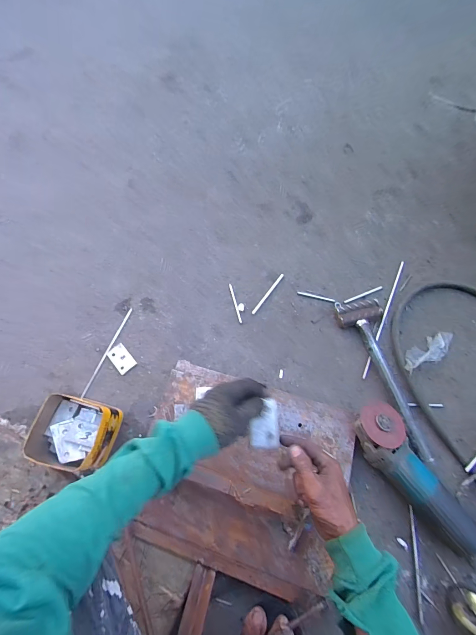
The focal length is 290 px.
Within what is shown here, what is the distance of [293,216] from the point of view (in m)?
0.790

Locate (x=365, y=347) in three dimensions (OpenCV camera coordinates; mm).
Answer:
(269, 64, 620)

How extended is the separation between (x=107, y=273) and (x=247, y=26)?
3.859 feet

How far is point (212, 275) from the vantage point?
28.84 inches

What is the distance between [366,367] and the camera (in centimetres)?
61.2

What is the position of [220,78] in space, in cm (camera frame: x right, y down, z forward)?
(-6.3, -84.2, 103.3)

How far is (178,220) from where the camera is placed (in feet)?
2.693

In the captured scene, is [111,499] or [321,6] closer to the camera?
[111,499]

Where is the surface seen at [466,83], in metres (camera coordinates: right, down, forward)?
(0.818, -0.837, 1.049)

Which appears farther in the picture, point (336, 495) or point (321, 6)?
point (321, 6)

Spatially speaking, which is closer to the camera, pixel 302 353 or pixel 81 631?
pixel 81 631

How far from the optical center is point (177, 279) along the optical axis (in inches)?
28.89

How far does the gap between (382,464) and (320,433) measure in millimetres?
111

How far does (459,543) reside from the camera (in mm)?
455

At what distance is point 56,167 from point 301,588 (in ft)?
3.940

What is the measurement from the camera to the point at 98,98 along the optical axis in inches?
40.21

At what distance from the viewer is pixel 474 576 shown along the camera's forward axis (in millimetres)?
486

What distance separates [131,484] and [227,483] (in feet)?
0.763

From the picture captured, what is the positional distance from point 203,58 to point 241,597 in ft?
5.089

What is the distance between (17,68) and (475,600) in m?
1.925

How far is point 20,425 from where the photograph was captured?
0.620m

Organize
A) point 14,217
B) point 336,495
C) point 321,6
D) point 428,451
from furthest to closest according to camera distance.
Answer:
1. point 321,6
2. point 14,217
3. point 428,451
4. point 336,495

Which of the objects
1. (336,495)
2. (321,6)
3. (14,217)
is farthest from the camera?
(321,6)
